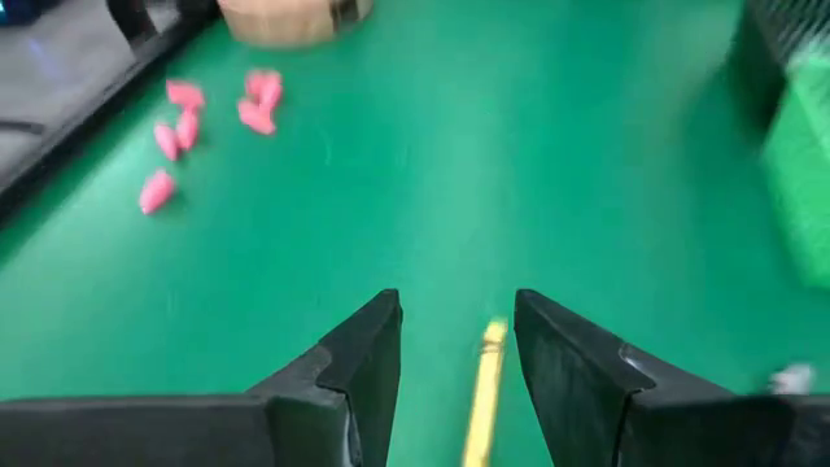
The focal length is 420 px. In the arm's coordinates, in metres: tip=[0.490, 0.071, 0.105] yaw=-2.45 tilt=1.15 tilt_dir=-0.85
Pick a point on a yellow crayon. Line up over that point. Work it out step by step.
Yellow crayon: at (484, 388)
Spot straight below the gripper: (460, 439)
Gap right in the picture ≈ 0.011 m
Gap up in the picture ≈ 0.018 m
Picture right, in the arm's axes = (cos(yaw), sin(yaw)) = (cos(-2.45), sin(-2.45)) = (-0.770, -0.638)
Picture up, in the arm's axes = (-sin(yaw), cos(yaw)) = (0.638, -0.770)
Move = gap right * picture right + gap up * picture up = 0.011 * (-0.770, -0.638) + 0.018 * (0.638, -0.770) = (0.003, -0.021) m
Target = tip + move = (0.490, 0.071) + (0.003, -0.021) = (0.493, 0.050) m
Length of the move = sqrt(0.003^2 + (-0.021)^2) = 0.021 m
Already lined up (within 0.02 m)? 0.021 >= 0.02, so no
